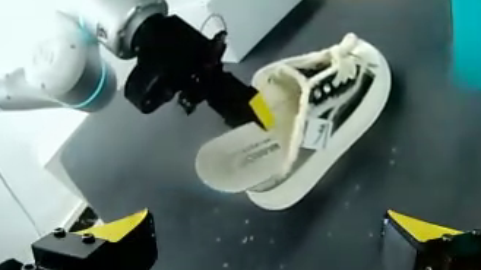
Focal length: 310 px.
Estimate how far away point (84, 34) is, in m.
0.328
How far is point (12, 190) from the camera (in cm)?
121.1
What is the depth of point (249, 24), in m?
0.618
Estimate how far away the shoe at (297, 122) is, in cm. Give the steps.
Actual span ~ 13.4 cm
Opposite edges: (253, 80), (337, 160)
Apparent span = sqrt((337 - 253)**2 + (160 - 80)**2) = 116 px
Depth = focal length * actual span / apparent span = 310 * 13.4 / 116 = 35.8 cm
